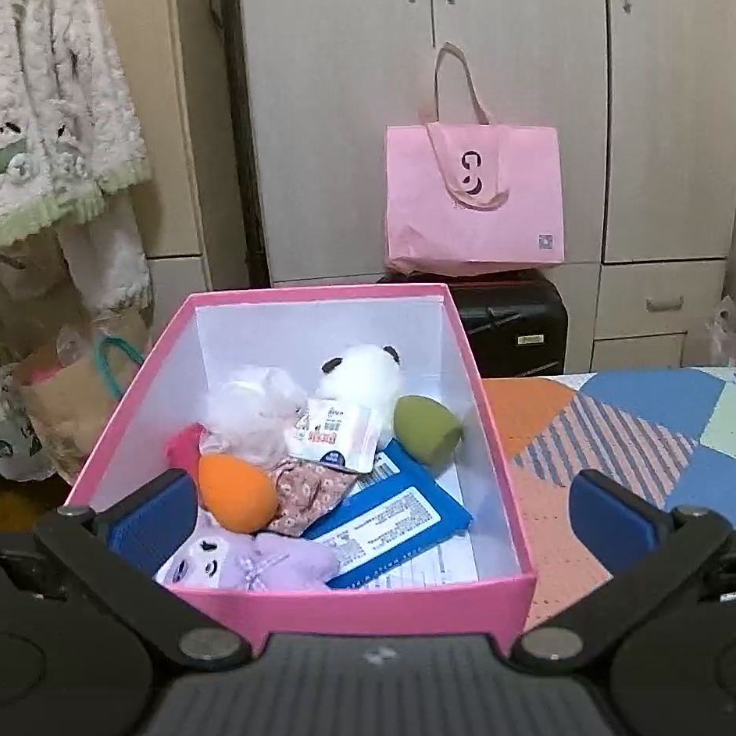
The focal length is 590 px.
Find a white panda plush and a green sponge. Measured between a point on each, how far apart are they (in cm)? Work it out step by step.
White panda plush: pixel (365, 371), depth ≈ 41.1 cm
Green sponge: pixel (426, 431), depth ≈ 37.6 cm
Offset across the image ≈ 5.5 cm
Depth offset = 41.1 - 37.6 = 3.5 cm
Distance = sqrt(offset across the image^2 + depth offset^2) = sqrt(5.5^2 + 3.5^2) = 6.5 cm
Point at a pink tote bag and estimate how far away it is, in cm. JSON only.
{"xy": [471, 191], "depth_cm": 99.8}
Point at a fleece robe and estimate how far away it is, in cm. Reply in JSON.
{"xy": [9, 115], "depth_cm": 75.1}
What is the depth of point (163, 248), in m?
1.262
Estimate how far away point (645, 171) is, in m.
1.097
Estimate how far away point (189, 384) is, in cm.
43.2
